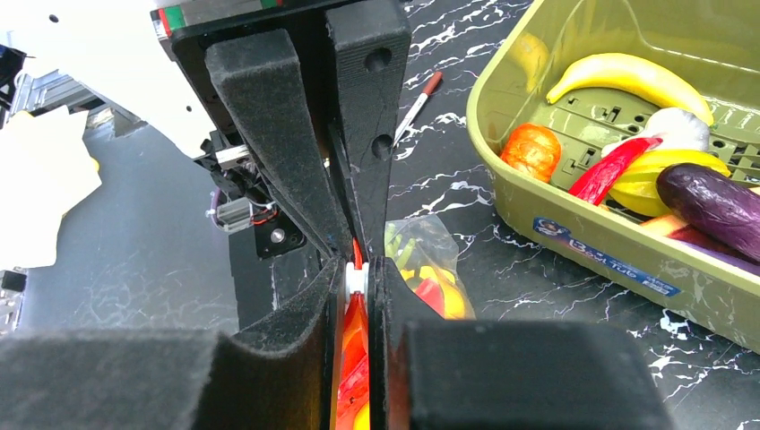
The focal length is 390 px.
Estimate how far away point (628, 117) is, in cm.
43.2
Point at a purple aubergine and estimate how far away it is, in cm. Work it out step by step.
Pixel: (713, 203)
Opposite edges: (701, 231), (730, 180)
Span in pixels = √((730 - 701)² + (231 - 180)²) = 59 px
Actual span ≈ 4.4 cm
Distance = focal length · actual span / span in pixels = 390 · 4.4 / 59 = 29.1 cm
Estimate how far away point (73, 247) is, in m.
0.62
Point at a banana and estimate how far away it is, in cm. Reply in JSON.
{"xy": [616, 71], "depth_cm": 42.6}
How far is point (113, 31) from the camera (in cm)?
34.3
